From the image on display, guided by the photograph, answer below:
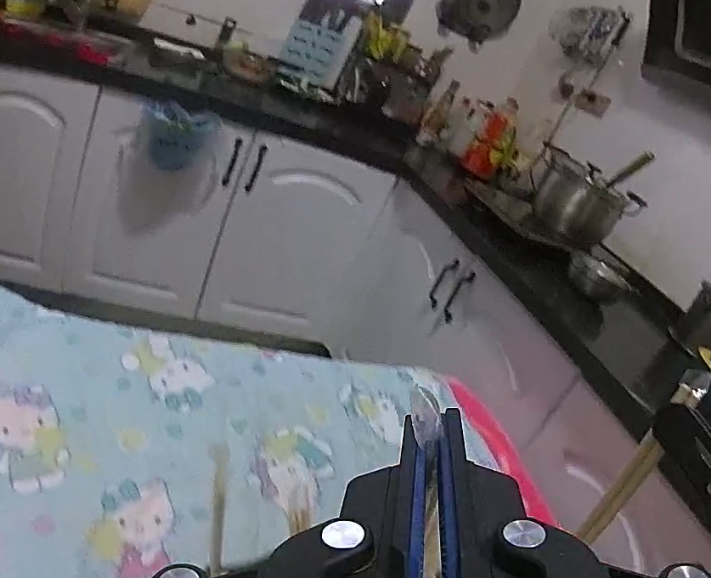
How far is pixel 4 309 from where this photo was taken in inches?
20.93

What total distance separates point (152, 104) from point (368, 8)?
0.945 m

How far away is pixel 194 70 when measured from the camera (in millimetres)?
1351

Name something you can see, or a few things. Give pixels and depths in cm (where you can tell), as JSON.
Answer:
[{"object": "clear wrapper", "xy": [429, 419]}, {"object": "loose chopstick", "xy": [218, 508]}, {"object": "cartoon cloth", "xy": [85, 415], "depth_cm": 48.1}]

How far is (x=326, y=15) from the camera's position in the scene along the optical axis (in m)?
1.640

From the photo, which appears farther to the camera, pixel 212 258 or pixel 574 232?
pixel 212 258

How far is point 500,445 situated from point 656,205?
0.952 metres

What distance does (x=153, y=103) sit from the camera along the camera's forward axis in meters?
1.115

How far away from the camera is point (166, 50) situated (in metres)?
1.397

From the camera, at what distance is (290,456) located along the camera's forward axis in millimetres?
554

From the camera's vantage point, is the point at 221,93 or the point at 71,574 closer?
the point at 71,574

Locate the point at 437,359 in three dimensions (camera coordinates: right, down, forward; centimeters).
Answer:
(17.8, 15.3, 111.9)

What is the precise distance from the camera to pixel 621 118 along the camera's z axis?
1.437 m

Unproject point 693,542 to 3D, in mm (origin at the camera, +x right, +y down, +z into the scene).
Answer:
(425, 327, 510)

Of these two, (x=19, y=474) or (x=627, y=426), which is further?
(x=627, y=426)

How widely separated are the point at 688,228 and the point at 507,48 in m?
1.054

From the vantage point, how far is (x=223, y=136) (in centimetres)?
123.4

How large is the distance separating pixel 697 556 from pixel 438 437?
644mm
